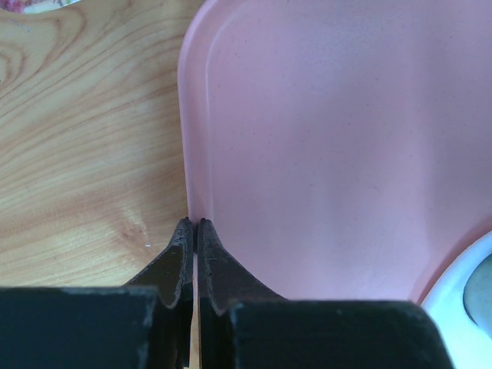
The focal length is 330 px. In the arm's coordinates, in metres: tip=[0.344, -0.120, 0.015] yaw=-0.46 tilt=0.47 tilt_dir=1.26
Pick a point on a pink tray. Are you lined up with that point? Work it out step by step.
Pink tray: at (350, 96)
Spot straight below the gripper: (197, 219)
Gap right in the image ≈ 0.058 m
Gap up in the image ≈ 0.058 m
Image right, in the arm's axes = (cos(yaw), sin(yaw)) = (cos(-0.46), sin(-0.46)) = (0.896, -0.444)
Image up, in the arm's axes = (-sin(yaw), cos(yaw)) = (0.444, 0.896)
Move = gap right × image right + gap up × image up = 0.058 × (0.896, -0.444) + 0.058 × (0.444, 0.896) = (0.078, 0.026) m
Target = tip + move = (0.344, -0.120) + (0.078, 0.026) = (0.422, -0.094) m
Length of the move = √(0.078² + 0.026²) = 0.082 m
Lined up (within 0.02 m)? 0.082 ≥ 0.02, so no
